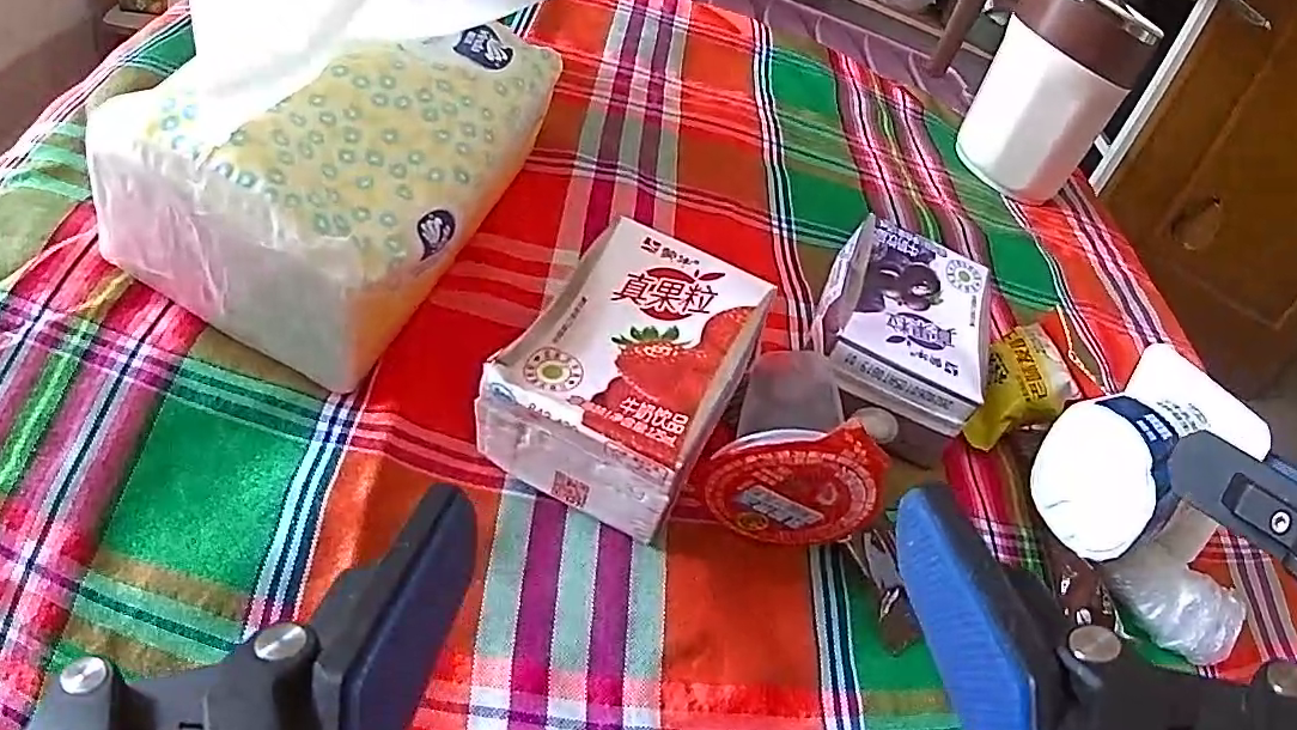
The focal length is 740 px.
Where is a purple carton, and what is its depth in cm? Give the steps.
Pixel: (903, 315)
Edge pixels: (825, 287), (987, 362)
Apparent size = sqrt((987 - 825)^2 + (362 - 287)^2) = 179 px
Physical size: about 5.6 cm
Depth = focal length * physical size / apparent size = 740 * 5.6 / 179 = 23.2 cm
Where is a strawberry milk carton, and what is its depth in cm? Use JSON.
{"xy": [622, 376], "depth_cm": 17.1}
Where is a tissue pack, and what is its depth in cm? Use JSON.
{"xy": [311, 171], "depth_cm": 16.2}
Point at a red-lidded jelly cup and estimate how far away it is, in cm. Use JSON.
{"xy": [791, 476], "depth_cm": 16.4}
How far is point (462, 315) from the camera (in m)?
0.211
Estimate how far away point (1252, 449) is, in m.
0.185
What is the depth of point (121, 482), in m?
0.134
